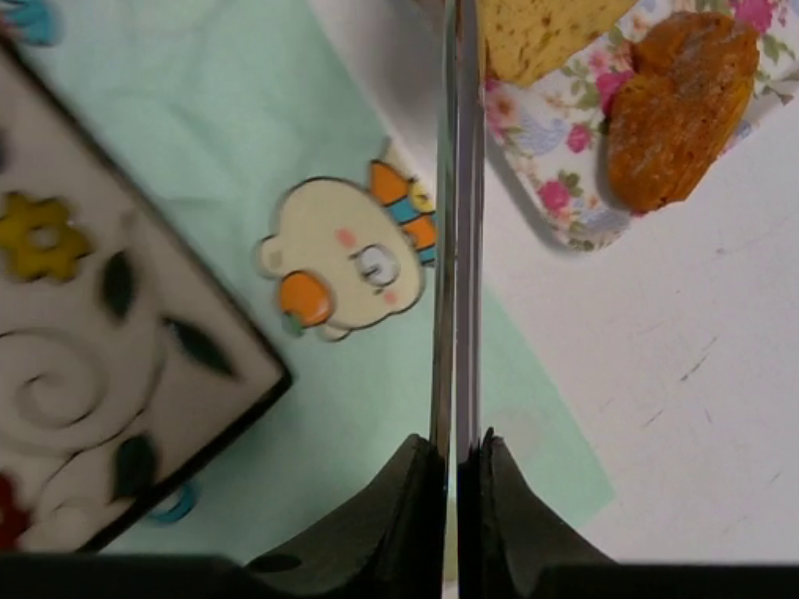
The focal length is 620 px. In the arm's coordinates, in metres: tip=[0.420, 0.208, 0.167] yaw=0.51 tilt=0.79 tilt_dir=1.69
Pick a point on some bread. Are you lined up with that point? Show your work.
Bread: at (677, 112)
Going straight down, the gripper lands at: (354, 363)
Error right in the picture ≈ 0.144 m
Error up in the picture ≈ 0.116 m
Picture right, in the arm's axes = (cos(yaw), sin(yaw)) = (cos(0.51), sin(0.51)) = (0.873, 0.488)
Picture up, in the arm's axes = (-sin(yaw), cos(yaw)) = (-0.488, 0.873)
Move = error right * picture right + error up * picture up = 0.144 * (0.873, 0.488) + 0.116 * (-0.488, 0.873) = (0.069, 0.172) m
New position = tip + move = (0.420, 0.208) + (0.069, 0.172) = (0.489, 0.380) m
Length of the move = sqrt(0.069^2 + 0.172^2) = 0.185 m
Lined up (within 0.02 m)? 0.185 >= 0.02, so no
